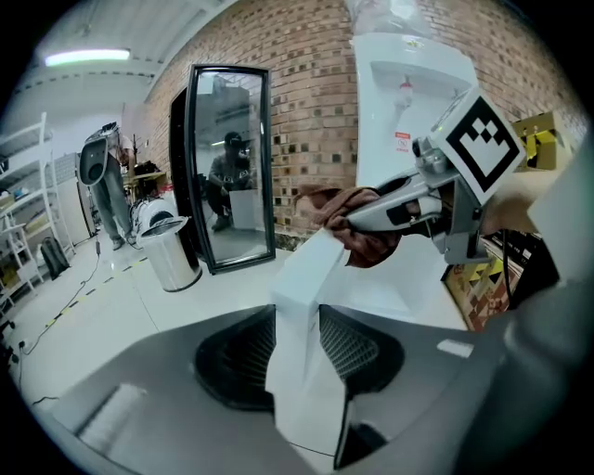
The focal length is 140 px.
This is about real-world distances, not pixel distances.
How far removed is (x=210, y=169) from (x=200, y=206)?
6.72 inches

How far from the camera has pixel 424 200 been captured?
0.094 metres

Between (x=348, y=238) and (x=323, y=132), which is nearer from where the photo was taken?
(x=348, y=238)

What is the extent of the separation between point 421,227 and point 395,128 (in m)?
0.257

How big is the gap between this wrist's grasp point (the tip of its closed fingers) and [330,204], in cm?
11.8

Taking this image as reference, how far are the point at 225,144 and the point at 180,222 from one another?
431 millimetres

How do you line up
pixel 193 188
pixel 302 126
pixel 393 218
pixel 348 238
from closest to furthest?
pixel 393 218, pixel 348 238, pixel 193 188, pixel 302 126

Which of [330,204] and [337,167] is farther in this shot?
[337,167]

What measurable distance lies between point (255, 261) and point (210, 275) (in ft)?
0.891

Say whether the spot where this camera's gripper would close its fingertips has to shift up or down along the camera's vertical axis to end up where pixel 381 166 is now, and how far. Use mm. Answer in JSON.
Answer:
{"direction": "up", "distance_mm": 203}

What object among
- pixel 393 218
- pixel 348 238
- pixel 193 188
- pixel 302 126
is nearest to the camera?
pixel 393 218

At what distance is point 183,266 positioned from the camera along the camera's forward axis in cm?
58.0

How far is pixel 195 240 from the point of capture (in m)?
0.721

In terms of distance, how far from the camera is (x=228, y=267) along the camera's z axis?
0.709 m

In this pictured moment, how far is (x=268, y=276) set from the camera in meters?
0.696

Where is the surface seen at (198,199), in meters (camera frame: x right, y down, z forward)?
(-0.426, -0.160, 0.528)

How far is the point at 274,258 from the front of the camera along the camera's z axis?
2.718ft

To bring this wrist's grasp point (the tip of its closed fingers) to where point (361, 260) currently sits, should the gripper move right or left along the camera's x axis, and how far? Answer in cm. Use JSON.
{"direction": "right", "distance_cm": 7.6}

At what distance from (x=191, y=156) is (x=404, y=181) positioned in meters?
0.696

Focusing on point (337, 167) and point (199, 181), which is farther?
point (337, 167)

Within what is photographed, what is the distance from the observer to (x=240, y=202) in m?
0.657

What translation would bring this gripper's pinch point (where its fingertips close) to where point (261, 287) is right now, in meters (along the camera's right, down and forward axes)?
(-0.172, 0.186, 0.520)

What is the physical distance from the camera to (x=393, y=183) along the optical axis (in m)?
0.154

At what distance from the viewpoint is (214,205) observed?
23.36 inches

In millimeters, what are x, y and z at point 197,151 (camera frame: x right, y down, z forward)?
(-419, -361, 467)

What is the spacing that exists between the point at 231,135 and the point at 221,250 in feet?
1.851

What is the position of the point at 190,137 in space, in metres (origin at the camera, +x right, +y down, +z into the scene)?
(-0.431, -0.406, 0.421)
